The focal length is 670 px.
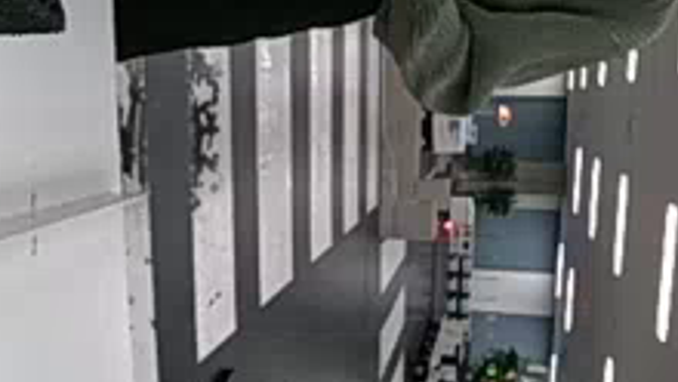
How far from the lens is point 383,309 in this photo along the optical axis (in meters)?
7.19

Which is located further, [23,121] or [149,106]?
[149,106]

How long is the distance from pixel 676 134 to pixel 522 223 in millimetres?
6379

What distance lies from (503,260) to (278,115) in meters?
9.64

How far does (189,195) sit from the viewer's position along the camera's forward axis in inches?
99.55

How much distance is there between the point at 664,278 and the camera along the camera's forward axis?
20.140 ft

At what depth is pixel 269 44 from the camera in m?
3.37

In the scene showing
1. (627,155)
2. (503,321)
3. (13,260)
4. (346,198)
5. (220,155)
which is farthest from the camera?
(503,321)

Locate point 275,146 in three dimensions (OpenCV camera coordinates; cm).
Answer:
(-33.6, -23.3, 352.0)

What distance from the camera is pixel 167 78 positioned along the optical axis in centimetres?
233.9

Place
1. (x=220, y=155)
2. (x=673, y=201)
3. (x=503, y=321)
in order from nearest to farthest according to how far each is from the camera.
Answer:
(x=220, y=155) → (x=673, y=201) → (x=503, y=321)

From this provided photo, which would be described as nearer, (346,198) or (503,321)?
(346,198)

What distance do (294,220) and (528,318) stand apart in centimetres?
930.1

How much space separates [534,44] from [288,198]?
113.80 inches

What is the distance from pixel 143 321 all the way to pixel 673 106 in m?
5.70

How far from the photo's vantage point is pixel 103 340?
25.22 inches

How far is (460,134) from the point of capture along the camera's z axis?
366.84 inches

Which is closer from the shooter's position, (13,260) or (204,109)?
(13,260)

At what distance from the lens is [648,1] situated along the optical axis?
2.979 feet

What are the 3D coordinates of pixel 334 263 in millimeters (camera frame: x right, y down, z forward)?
(-40, 532, 4876)

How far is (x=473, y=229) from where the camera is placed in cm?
1258.5

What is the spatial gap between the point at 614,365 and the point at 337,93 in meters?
5.55

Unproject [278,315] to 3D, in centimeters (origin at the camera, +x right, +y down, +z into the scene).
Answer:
(-33.5, 69.2, 366.5)
